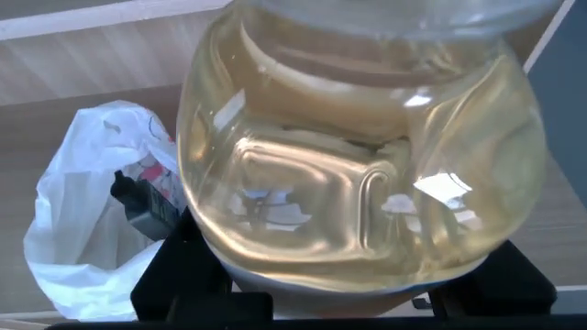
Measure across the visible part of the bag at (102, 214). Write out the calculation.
True size ≈ 30.3 cm
Endpoints: (59, 311), (148, 111)
Apparent size = √((148 − 59)² + (311 − 111)²) = 219 px
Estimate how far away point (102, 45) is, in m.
0.613
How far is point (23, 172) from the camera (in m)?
0.617
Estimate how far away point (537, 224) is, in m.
0.422
